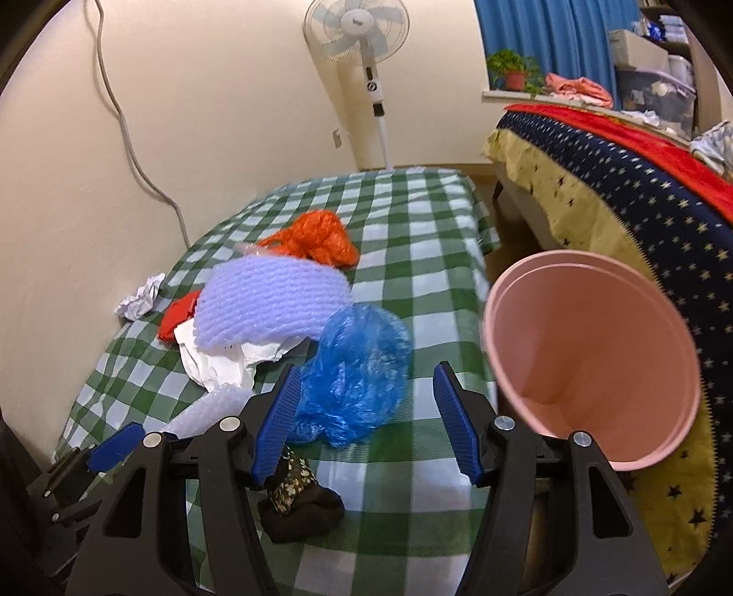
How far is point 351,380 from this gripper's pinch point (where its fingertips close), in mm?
39

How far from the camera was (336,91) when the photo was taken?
114.0 centimetres

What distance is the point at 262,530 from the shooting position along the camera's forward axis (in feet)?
0.389

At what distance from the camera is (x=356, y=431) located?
0.500 ft

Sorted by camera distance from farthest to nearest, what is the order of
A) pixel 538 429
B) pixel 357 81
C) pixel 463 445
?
pixel 357 81, pixel 538 429, pixel 463 445

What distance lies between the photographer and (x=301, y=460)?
13.0 cm

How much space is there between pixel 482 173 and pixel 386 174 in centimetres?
114.4

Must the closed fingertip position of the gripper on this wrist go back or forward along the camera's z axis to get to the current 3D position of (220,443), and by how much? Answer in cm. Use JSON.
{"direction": "back", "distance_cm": 6.4}

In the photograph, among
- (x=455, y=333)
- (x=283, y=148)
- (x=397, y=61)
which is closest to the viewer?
(x=455, y=333)

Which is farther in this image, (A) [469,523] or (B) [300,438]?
(B) [300,438]

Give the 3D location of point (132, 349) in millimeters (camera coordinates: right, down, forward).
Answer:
(-286, 59, 252)

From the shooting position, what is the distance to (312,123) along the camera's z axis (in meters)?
0.927

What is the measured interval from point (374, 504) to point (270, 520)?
57 mm

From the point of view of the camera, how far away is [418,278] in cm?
26.2

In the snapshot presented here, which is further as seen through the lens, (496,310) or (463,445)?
(496,310)

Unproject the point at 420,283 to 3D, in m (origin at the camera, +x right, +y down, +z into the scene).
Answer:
(0.050, -0.016, 0.256)

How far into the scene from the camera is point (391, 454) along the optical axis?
0.147 meters

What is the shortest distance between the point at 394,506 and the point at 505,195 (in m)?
1.338

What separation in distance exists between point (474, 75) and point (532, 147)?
0.897 metres

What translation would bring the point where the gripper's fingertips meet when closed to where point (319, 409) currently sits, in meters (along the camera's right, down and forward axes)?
(-0.029, 0.027, 0.028)

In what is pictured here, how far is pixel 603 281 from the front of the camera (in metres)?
0.248

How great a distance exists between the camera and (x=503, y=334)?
269 mm

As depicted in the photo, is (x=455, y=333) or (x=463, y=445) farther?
(x=455, y=333)

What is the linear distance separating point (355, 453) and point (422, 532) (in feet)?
0.210

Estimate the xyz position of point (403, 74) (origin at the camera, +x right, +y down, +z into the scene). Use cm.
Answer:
(19.0, -114.8, 107.3)

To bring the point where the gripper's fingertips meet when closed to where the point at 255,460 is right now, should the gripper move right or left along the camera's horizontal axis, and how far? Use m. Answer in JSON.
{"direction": "left", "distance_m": 0.032}

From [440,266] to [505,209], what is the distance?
3.385 ft
